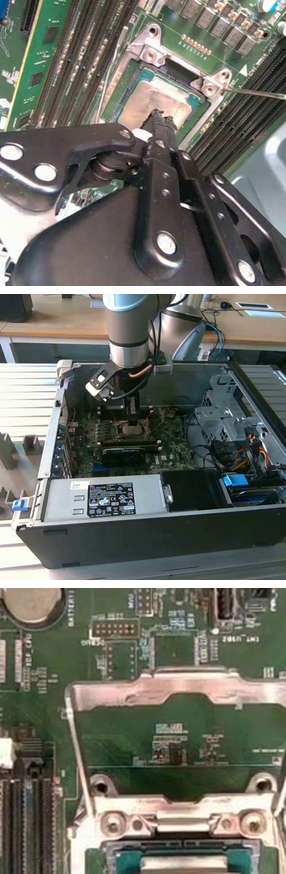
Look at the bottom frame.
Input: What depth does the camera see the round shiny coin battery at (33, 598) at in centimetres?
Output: 18.5 centimeters
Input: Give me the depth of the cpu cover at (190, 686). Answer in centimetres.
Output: 18.5 centimeters
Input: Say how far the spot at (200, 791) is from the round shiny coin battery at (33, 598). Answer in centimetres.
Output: 8.7 centimeters
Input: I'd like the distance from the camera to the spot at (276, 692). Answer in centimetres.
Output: 18.4 centimeters
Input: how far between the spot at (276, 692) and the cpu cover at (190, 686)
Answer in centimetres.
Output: 3.0 centimeters
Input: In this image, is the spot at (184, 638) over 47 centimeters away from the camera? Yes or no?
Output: No
